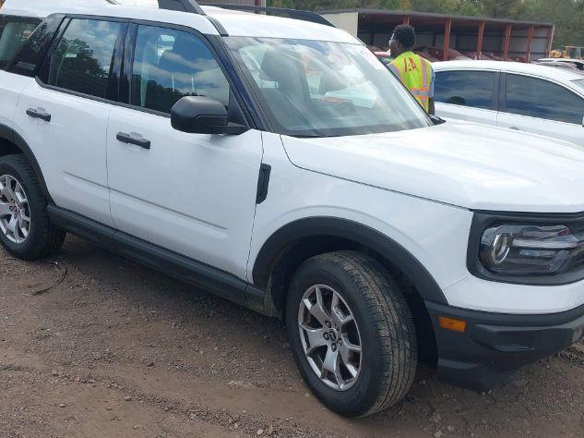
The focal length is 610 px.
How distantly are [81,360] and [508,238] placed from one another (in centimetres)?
246

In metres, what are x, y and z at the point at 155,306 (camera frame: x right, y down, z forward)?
(-0.95, 0.61, 4.26)

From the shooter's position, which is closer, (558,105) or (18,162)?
(18,162)

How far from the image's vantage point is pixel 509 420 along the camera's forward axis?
313 centimetres

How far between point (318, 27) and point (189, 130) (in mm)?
1439

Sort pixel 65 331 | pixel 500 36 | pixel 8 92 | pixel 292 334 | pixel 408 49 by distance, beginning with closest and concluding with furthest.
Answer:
pixel 292 334, pixel 65 331, pixel 8 92, pixel 408 49, pixel 500 36

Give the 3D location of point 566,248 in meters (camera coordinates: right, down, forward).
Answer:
(1.18, 0.13, 2.62)

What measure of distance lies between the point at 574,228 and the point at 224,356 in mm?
2069

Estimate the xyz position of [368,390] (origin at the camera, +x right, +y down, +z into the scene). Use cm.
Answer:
(36, 79, 281)

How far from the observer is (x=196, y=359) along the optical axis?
360cm

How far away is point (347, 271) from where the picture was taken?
9.36ft

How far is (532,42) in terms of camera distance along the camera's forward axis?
36.9m

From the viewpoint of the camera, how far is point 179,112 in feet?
10.2

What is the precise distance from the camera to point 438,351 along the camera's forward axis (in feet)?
8.82

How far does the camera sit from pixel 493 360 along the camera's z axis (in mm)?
2602

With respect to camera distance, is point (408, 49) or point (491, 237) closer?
point (491, 237)

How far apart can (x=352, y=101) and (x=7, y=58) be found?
289 cm

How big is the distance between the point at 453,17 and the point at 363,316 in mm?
29878

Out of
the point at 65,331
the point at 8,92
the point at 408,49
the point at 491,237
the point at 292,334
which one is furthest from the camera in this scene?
the point at 408,49

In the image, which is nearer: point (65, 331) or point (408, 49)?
point (65, 331)

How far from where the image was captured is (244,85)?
3.32m

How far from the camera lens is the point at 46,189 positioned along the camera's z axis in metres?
4.49

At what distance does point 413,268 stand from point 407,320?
11.2 inches
